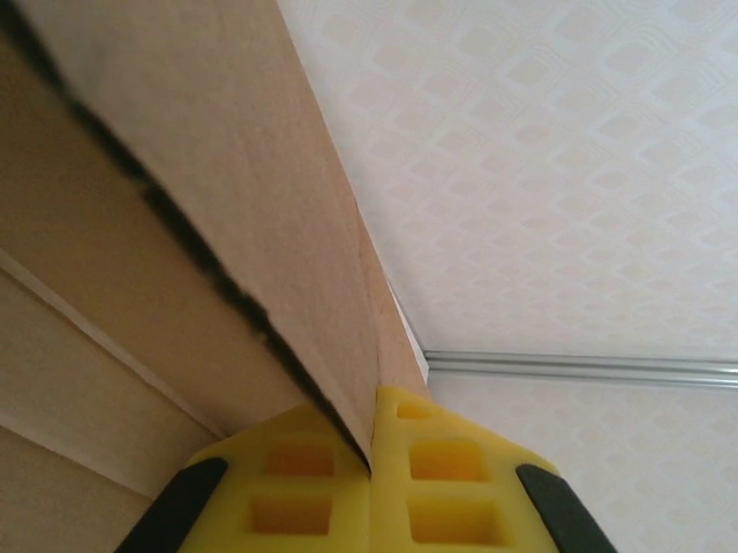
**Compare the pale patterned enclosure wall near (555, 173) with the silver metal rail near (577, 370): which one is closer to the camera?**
the pale patterned enclosure wall

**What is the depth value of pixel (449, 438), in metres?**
0.071 meters

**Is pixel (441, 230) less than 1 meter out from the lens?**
yes

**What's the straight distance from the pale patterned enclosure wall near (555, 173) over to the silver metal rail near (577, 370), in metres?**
0.454 meters

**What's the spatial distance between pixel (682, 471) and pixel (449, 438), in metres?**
0.780 meters

